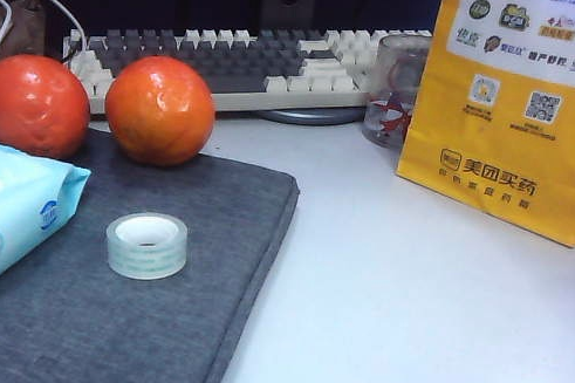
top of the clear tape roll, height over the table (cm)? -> Around 4.3 cm.
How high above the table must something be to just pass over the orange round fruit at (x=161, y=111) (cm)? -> Around 9.8 cm.
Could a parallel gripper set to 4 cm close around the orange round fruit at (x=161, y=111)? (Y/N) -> N.
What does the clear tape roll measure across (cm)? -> Around 4.4 cm.
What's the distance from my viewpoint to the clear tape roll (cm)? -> Around 29.8 cm.
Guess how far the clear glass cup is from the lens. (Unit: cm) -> Around 50.2 cm.
